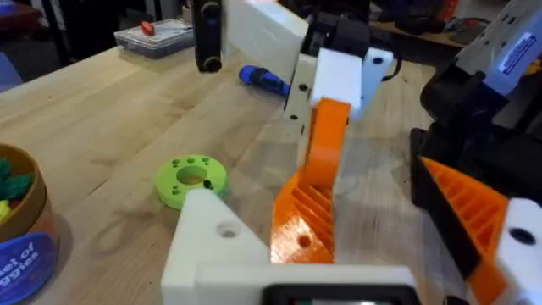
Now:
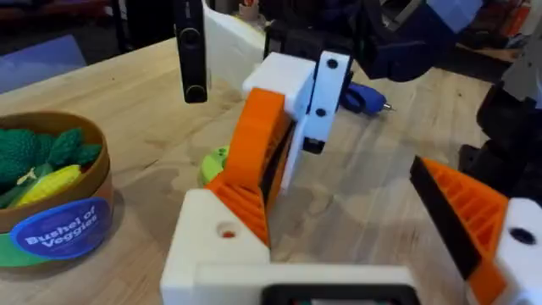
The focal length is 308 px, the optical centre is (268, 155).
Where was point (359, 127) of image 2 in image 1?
hidden
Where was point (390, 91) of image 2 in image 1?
hidden
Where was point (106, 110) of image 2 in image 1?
[44, 132]
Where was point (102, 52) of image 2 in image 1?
[41, 67]
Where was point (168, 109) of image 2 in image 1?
[114, 124]
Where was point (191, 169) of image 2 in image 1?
[144, 186]
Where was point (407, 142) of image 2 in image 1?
[361, 132]
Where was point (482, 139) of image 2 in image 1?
[428, 121]
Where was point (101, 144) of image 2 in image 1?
[33, 173]
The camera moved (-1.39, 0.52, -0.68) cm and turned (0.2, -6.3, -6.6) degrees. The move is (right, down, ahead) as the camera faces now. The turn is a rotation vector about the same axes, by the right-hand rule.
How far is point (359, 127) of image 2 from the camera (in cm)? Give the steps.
Match in image 1: hidden, so can't triangulate
Estimated depth ≈ 55.5 cm
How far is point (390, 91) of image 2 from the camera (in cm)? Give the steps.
Match in image 1: hidden, so can't triangulate
Estimated depth ≈ 69.8 cm
